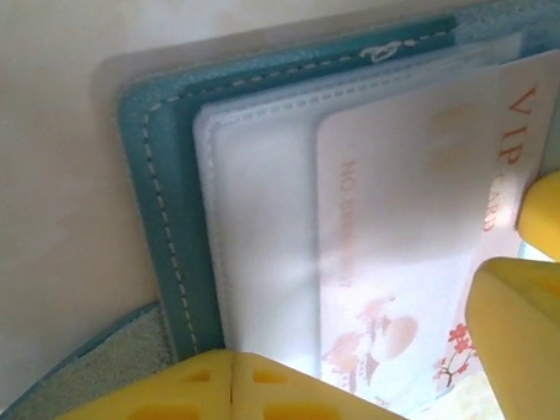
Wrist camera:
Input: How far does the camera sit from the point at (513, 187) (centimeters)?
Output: 10.7 centimeters
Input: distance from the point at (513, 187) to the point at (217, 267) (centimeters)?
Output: 6.7 centimeters
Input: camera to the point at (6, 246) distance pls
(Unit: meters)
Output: 0.070 meters
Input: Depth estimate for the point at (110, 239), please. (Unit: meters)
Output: 0.078 meters
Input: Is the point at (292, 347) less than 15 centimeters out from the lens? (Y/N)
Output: Y
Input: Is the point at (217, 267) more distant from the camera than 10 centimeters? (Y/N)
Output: N
